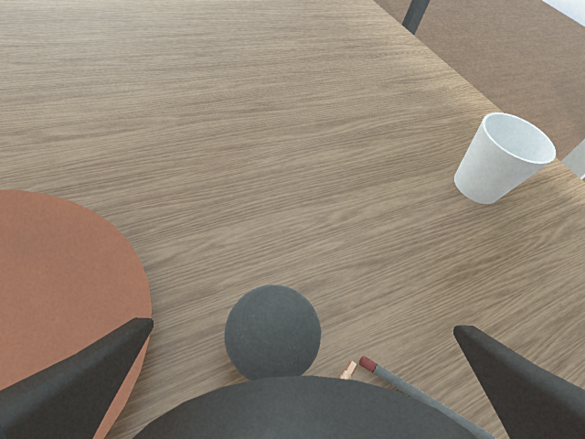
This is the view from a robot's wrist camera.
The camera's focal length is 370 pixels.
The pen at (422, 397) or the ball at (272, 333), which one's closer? ball
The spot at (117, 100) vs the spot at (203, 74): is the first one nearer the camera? Yes.
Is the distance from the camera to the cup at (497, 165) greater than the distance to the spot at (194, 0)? No.
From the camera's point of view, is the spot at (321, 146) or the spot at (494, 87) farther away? spot at (494, 87)
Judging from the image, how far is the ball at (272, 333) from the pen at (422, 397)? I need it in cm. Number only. 14.1
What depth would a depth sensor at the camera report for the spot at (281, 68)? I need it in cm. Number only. 55.1
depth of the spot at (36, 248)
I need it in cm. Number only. 29.8
